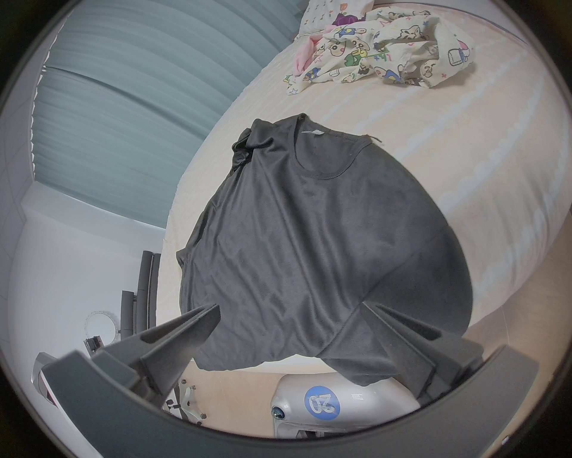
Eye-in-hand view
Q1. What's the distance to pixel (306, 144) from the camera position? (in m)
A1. 0.240 m, roughly.

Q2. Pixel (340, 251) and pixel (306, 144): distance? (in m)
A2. Approximately 0.187 m.

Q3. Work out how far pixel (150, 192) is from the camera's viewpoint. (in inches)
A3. Approximately 64.9 in.

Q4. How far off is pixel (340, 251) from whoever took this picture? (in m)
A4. I'd estimate 0.157 m.

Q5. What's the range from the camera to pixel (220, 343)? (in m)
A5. Pixel (220, 343) sits about 0.243 m away.

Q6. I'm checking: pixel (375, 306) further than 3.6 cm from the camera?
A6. Yes.

